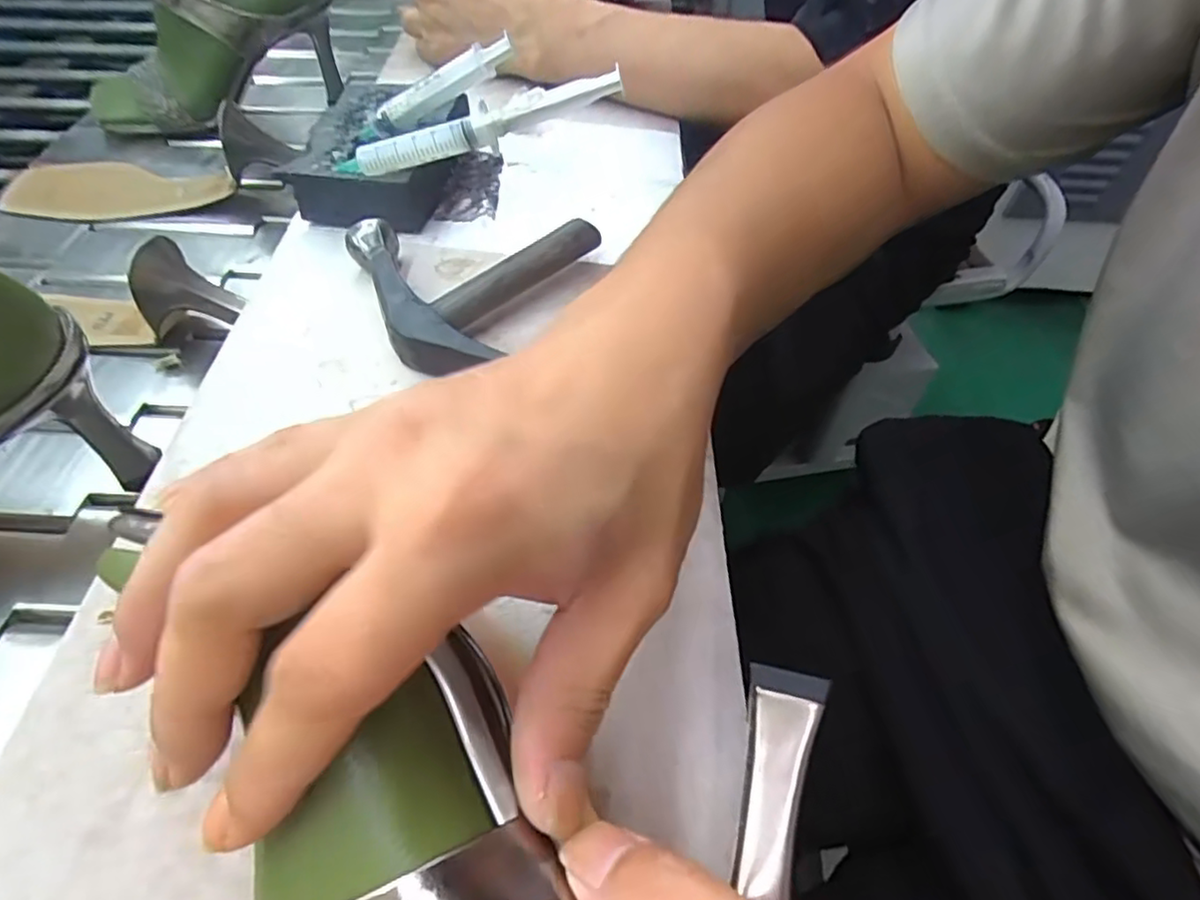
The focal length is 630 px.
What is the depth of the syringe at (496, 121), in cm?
35.0
